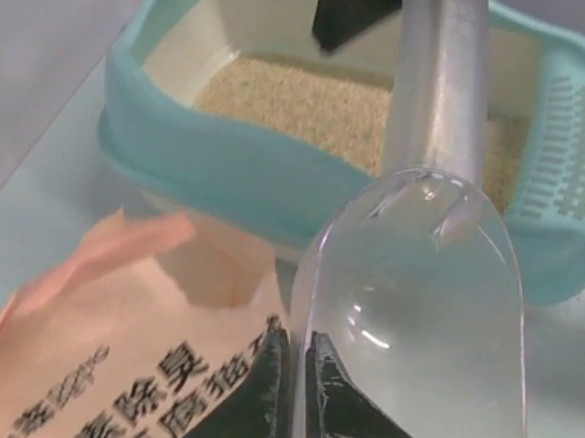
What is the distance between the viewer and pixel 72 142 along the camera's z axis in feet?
2.183

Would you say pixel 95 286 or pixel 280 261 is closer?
pixel 95 286

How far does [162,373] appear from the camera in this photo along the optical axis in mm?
304

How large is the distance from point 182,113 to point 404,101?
1.046ft

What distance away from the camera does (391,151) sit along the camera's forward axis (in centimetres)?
17.7

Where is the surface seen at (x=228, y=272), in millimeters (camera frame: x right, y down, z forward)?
(-33, 28, 311)

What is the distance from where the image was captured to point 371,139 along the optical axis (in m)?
0.651

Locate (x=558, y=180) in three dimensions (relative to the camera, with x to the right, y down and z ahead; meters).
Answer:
(0.224, -0.032, 0.500)

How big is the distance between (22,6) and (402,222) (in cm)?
56.2

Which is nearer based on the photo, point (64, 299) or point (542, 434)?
point (64, 299)

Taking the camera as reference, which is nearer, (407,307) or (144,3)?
(407,307)

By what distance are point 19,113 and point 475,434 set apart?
23.58 inches

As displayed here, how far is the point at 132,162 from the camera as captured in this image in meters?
0.525

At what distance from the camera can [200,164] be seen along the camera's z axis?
488 mm

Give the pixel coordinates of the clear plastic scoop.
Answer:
(422, 304)

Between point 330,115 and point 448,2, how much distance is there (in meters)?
0.488

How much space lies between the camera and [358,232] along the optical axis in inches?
6.74

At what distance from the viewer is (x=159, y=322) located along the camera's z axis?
297 millimetres
